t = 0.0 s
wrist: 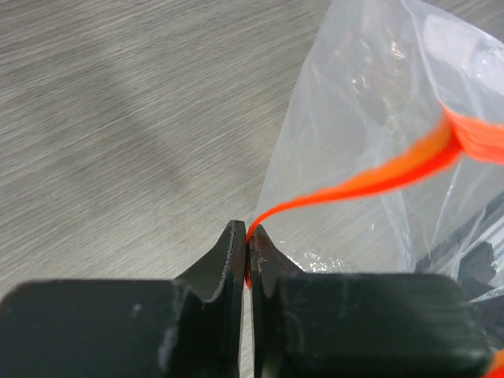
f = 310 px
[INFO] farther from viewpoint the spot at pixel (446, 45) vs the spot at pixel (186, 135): The spot at pixel (446, 45).
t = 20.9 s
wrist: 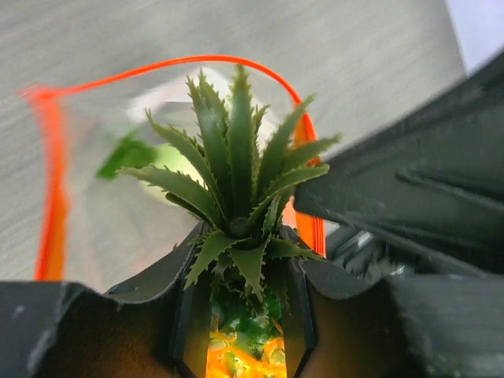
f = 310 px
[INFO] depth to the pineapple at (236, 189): 11.1 centimetres.
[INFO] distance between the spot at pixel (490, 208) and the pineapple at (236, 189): 8.1 centimetres.
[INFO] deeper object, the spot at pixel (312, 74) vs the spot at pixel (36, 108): The spot at pixel (312, 74).
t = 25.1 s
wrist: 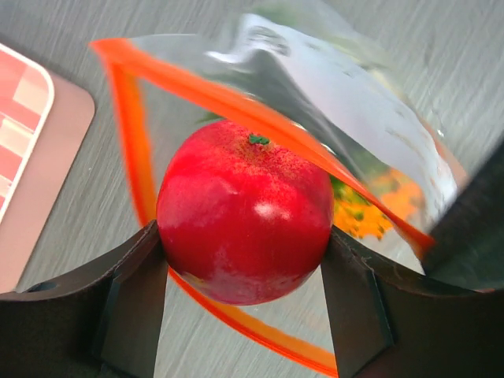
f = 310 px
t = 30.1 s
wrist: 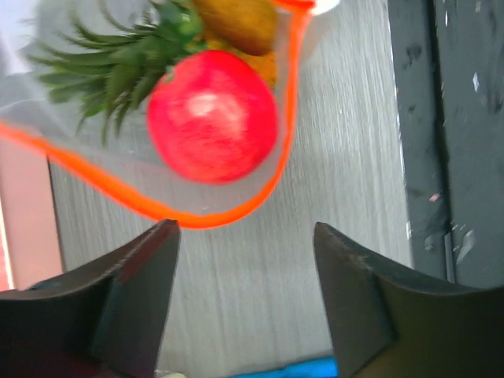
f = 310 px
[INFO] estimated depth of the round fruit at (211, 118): 15.5 centimetres.
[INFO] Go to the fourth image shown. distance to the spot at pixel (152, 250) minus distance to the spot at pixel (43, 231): -30.3 centimetres.
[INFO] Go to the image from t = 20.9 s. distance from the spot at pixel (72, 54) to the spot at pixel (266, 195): 31.1 centimetres.
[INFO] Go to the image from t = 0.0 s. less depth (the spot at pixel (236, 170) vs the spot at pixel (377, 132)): The spot at pixel (236, 170).
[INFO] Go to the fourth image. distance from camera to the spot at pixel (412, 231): 33.4 centimetres.
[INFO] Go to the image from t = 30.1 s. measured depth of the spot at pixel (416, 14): 31.9 centimetres.
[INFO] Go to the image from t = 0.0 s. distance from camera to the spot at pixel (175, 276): 29.2 centimetres.
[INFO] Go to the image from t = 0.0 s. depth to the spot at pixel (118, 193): 26.1 centimetres.
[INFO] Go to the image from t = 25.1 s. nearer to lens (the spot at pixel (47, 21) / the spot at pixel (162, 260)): The spot at pixel (162, 260).
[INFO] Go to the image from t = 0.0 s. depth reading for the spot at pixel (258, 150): 30.9 centimetres.
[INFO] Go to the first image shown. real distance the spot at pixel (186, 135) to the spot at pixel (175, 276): 13.2 centimetres.
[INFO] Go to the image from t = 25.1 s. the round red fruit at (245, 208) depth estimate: 10.4 centimetres.
